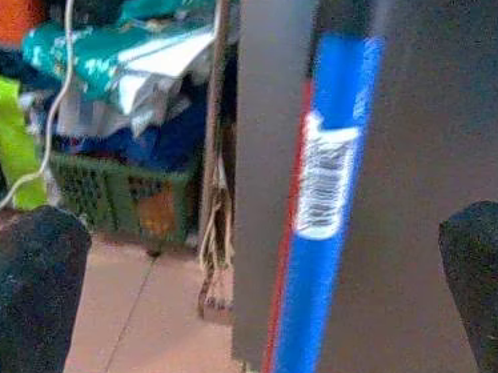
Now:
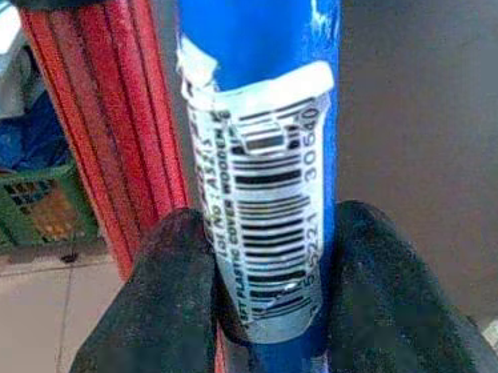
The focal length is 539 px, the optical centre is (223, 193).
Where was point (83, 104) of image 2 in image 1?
moved
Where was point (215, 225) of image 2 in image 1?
moved
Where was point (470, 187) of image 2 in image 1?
out of view
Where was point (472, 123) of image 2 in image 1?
out of view
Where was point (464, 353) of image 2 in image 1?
on the gripper
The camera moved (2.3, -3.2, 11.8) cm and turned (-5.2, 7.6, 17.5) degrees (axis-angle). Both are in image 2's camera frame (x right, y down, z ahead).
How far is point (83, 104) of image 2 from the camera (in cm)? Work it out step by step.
Same point in image 1: it moved, so can't triangulate
Depth ≈ 9.0 cm
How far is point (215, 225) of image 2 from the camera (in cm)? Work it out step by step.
Same point in image 1: it moved, so can't triangulate
Depth ≈ 7.5 cm
